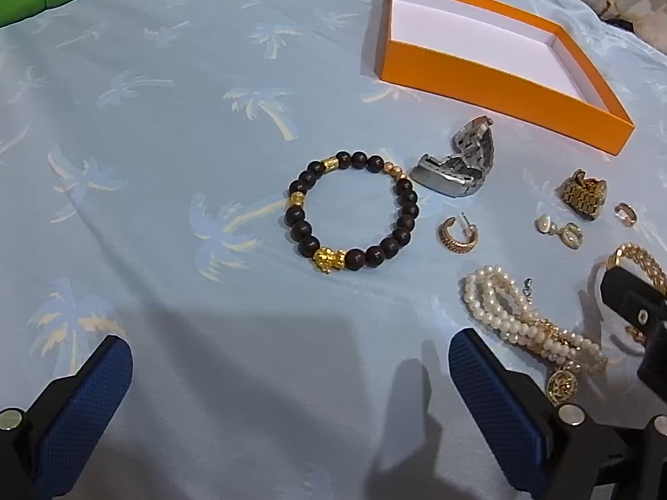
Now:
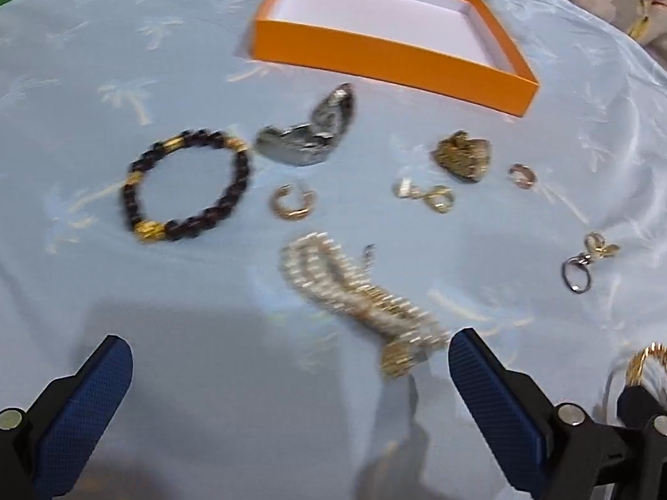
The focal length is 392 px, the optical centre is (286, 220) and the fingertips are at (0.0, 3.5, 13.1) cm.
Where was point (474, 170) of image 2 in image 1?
[595, 209]
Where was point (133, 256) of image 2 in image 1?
[316, 287]
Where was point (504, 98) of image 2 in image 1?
[603, 137]
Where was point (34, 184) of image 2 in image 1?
[170, 195]
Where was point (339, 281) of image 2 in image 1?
[517, 314]
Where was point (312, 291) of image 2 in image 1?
[494, 324]
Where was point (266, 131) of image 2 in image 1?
[425, 160]
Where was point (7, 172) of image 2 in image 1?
[131, 178]
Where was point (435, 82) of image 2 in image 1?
[543, 117]
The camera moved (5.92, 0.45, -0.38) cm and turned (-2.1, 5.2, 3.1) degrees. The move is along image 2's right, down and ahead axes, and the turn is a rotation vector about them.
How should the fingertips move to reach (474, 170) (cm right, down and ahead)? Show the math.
Same point in image 1: (595, 209)
Lens distortion: too large to triangulate
Depth by eye ≈ 18.9 cm
Right of the camera ≈ 9.9 cm
Down from the camera ≈ -2.6 cm
From the fingertips = (right, down, depth) − fingertips = (9.9, -2.6, 18.9) − (0.0, 3.5, 13.1) = (9.9, -6.1, 5.8) cm
If I closed now, would that point be between the fingertips? no
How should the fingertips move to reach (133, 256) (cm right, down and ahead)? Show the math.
Same point in image 1: (316, 287)
Lens distortion: small
With the camera's turn undone = (316, 287) rotated by (2.1, -5.2, -3.1) degrees = (283, 271)
Shift in x = 283 − 133 = 150 px
Pixels from centre = 283 − 286 = -3 px
Depth = (focal length × move right − pixels from centre × move ahead) / shift = (392 × 5.92 − (-3) × (-0.38)) / 150 = (2320.64 − 1.14) / 150 = 2319.5 / 150 = 15.5 cm
Right of the camera ≈ -6.4 cm
Down from the camera ≈ 1.5 cm
From the fingertips = (right, down, depth) − fingertips = (-6.4, 1.5, 15.5) − (0.0, 3.5, 13.1) = (-6.4, -2.0, 2.4) cm
If I closed now, would that point be between the fingertips? no
